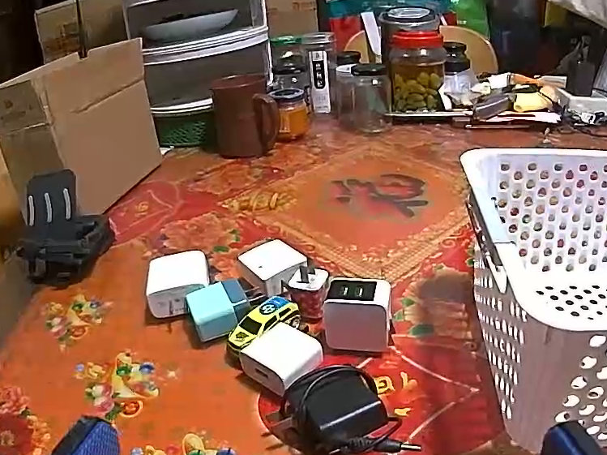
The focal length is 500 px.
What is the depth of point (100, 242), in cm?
51.0
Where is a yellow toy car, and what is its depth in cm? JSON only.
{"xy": [263, 319], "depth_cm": 37.3}
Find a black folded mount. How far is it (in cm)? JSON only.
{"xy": [61, 245], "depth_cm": 45.7}
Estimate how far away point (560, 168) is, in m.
0.362
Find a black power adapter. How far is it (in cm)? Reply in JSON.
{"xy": [336, 411], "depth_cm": 28.0}
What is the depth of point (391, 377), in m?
0.352
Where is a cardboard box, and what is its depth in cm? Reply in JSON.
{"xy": [77, 131], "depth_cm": 52.8}
